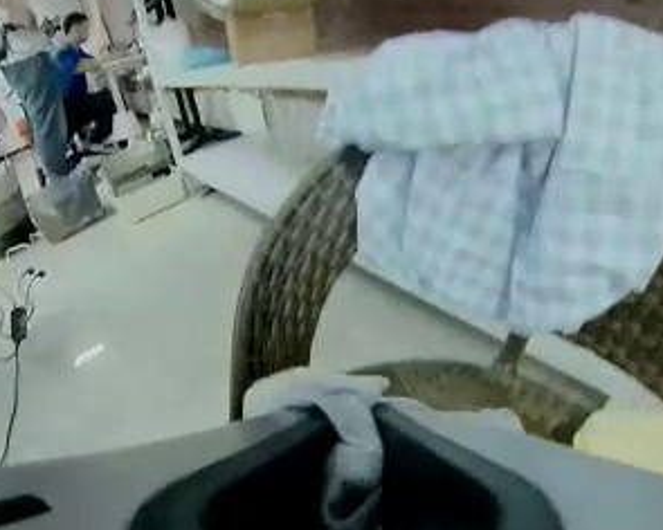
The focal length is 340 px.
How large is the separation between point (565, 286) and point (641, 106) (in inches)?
5.39

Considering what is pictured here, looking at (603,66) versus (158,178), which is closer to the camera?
(603,66)

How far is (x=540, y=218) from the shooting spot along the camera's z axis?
0.217m

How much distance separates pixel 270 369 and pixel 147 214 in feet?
5.190

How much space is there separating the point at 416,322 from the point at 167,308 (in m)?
0.797

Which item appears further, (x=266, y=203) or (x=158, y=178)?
(x=158, y=178)

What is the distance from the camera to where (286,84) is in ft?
2.355

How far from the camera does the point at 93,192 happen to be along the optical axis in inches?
61.40

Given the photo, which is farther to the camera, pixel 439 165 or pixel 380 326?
pixel 380 326

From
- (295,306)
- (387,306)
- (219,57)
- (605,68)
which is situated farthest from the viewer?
(219,57)

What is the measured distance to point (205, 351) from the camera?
0.928 m

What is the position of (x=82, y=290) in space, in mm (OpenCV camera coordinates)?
(-984, 112, 1190)

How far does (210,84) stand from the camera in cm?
98.9

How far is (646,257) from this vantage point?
0.559 ft

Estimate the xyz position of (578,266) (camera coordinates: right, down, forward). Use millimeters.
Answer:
(170, 3, 199)

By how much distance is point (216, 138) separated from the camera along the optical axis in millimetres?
2154

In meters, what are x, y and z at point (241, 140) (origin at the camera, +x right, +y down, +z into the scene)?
(-0.501, -0.681, 1.769)

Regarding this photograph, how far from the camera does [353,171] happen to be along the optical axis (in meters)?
0.272

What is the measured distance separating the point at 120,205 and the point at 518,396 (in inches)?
68.39

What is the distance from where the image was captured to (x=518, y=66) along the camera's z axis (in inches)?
7.53

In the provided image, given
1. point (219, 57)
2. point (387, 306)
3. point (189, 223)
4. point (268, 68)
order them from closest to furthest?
point (268, 68) < point (387, 306) < point (219, 57) < point (189, 223)

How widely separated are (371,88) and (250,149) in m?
1.569

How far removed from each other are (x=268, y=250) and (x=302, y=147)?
1.440 meters
